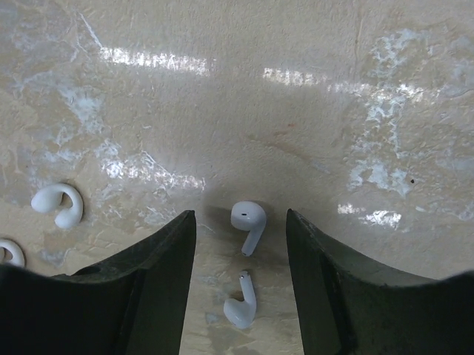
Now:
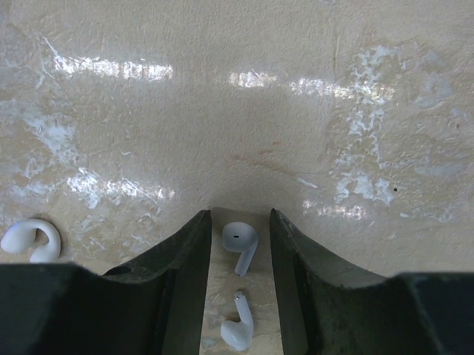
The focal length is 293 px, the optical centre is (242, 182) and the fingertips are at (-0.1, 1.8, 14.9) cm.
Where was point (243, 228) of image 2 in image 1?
[253, 207]
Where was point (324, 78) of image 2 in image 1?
[345, 61]
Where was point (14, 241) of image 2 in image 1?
[43, 202]
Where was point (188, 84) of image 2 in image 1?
[209, 62]
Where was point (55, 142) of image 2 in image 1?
[84, 113]
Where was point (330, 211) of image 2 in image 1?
[342, 198]
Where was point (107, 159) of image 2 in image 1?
[129, 131]
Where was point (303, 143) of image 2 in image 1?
[318, 126]
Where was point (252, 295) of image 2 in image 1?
[258, 276]
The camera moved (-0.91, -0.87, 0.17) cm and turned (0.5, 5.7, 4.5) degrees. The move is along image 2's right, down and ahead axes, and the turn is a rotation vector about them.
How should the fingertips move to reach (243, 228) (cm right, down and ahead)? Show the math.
Match in image 1: (253, 207)
Lens distortion: small
With the camera's turn undone = (253, 207) rotated by (-0.5, -5.7, -4.5) degrees = (226, 210)
Parallax in y = 210 − 228 = -18 px
Pixels from centre = 210 − 182 = 28 px
Depth = (focal length × move down − pixels from centre × move ahead) / parallax = (293 × (-0.87) − 28 × 0.17) / (-18) = (-254.91 − 4.76) / (-18) = -259.67 / (-18) = 14.4 cm
Right of the camera = (x − centre x) × depth / focal length = (243 − 242) × 14.4 / 293 = 0.0 cm
Down from the camera = (y − centre y) × depth / focal length = (228 − 182) × 14.4 / 293 = 2.3 cm
Offset = (right, down, depth) − fingertips = (0.0, 2.3, 14.4) − (-0.1, 1.8, 14.9) = (0.1, 0.5, -0.5) cm
Between the fingers? yes
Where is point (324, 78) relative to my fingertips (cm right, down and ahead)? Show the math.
Match in image 1: (345, 61)
Lens distortion: small
With the camera's turn undone = (345, 61) rotated by (-0.5, -5.7, -4.5) degrees = (304, 61)
Parallax in x = 304 − 324 = -20 px
Pixels from centre = 304 − 242 = 62 px
Depth = (focal length × move right − pixels from centre × move ahead) / parallax = (293 × (-0.91) − 62 × 0.17) / (-20) = (-266.63 − 10.54) / (-20) = -277.17 / (-20) = 13.9 cm
Right of the camera = (x − centre x) × depth / focal length = (324 − 242) × 13.9 / 293 = 3.9 cm
Down from the camera = (y − centre y) × depth / focal length = (78 − 182) × 13.9 / 293 = -4.9 cm
Offset = (right, down, depth) − fingertips = (3.9, -4.9, 13.9) − (-0.1, 1.8, 14.9) = (4.0, -6.7, -1.0) cm
Between the fingers? no
